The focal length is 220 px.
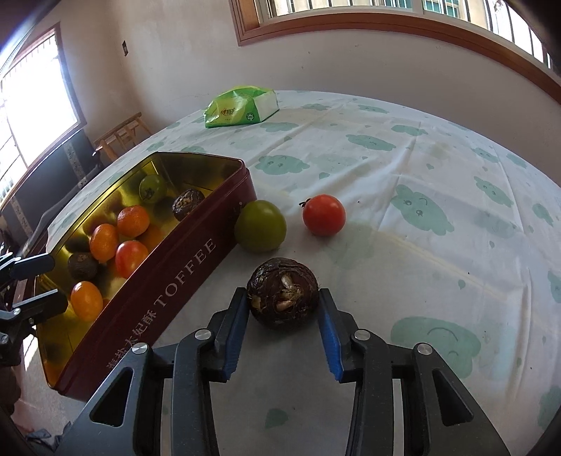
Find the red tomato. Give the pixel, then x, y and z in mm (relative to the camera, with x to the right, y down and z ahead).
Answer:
(324, 215), at (30, -16, 147)

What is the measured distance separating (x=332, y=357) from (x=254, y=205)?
0.347ft

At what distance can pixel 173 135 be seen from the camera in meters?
0.434

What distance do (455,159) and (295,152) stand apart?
0.231m

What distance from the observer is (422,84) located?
423 mm

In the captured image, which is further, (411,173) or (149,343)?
(411,173)

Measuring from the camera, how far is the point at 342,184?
0.200 meters

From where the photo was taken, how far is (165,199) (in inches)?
9.24

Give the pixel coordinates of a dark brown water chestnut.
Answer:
(282,293)

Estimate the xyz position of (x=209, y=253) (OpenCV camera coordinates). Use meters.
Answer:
(-0.050, 0.011, 0.146)

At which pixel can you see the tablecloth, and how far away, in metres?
[403, 168], 0.207 metres

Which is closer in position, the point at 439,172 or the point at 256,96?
the point at 439,172

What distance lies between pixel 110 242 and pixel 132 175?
0.310 ft

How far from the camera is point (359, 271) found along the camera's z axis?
13.8 cm

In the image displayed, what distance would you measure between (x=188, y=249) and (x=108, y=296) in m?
0.121

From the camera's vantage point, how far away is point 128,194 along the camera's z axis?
220mm

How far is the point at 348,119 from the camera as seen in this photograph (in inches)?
12.66

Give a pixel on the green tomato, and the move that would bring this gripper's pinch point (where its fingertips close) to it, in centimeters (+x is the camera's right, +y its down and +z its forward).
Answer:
[260, 226], offset (-1.5, -4.4, 1.0)

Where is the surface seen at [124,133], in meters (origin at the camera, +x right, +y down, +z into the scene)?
(-1.071, -0.715, 1.060)

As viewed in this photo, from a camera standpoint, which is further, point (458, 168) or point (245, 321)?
point (458, 168)

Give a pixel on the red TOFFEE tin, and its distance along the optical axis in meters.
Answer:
(168,281), 0.120 meters

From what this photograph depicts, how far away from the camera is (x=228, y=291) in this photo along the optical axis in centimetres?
14.3
